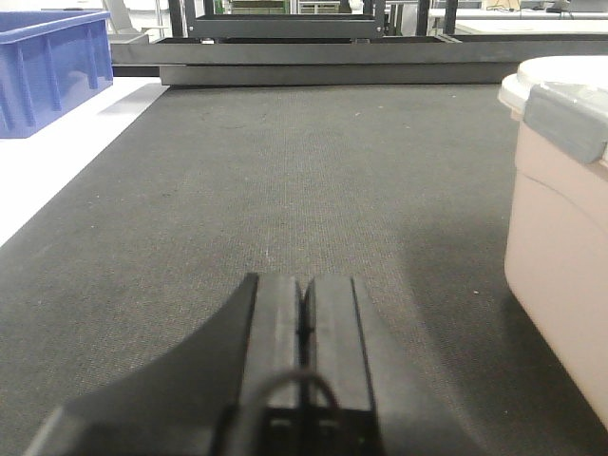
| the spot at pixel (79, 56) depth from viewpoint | 863 mm |
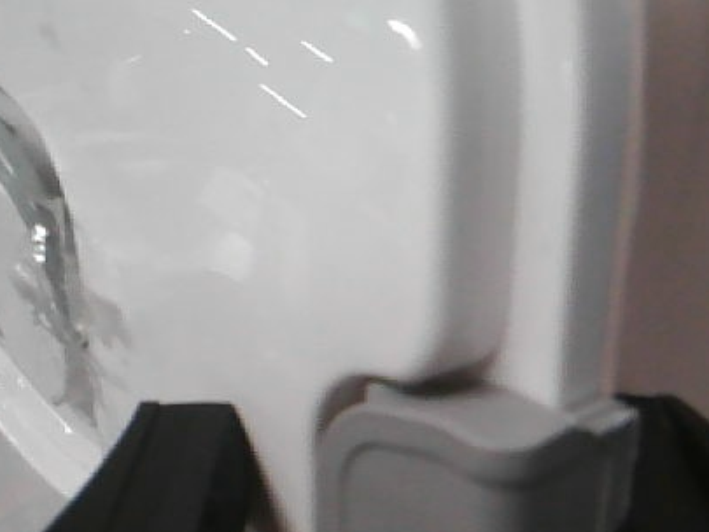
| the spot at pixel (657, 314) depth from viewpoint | 97 mm |
